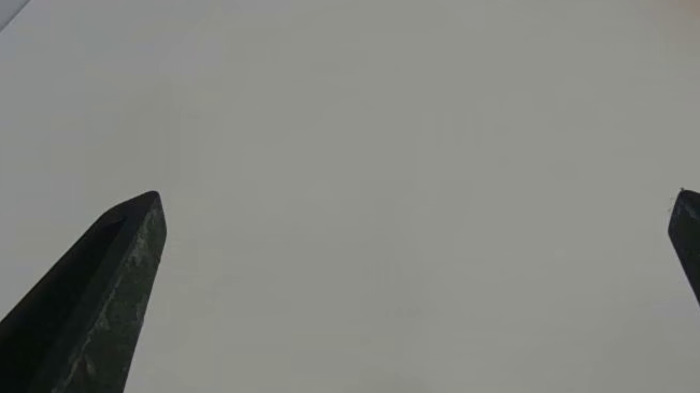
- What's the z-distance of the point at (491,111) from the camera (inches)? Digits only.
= 14.0
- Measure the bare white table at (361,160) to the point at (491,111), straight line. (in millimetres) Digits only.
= 77
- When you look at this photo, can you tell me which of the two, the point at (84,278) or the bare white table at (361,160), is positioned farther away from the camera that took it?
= bare white table at (361,160)
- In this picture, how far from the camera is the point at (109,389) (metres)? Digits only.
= 0.093
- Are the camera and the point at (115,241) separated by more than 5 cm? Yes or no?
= yes
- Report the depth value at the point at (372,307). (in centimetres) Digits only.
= 25.6
